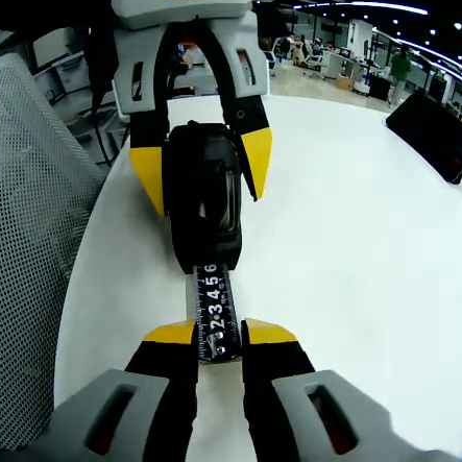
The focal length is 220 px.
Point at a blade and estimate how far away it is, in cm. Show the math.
Location: (215, 299)
Opposite edges: (196, 314), (235, 312)
Apparent size = √((235 - 196)² + (314 - 312)²) = 39 px
Actual size ≈ 2.2 cm
Depth = focal length · actual size / apparent size = 220 · 2.2 / 39 = 12.4 cm
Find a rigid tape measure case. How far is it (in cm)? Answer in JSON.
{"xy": [203, 197], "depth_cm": 12.3}
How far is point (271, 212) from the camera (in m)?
0.20
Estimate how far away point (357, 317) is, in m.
0.12
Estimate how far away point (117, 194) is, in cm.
22.2
